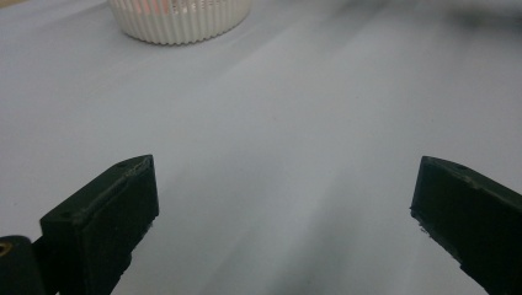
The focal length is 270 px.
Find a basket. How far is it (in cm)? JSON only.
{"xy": [161, 21], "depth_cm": 22.9}
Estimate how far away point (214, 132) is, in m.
0.183
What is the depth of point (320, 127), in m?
0.190
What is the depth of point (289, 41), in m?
0.265
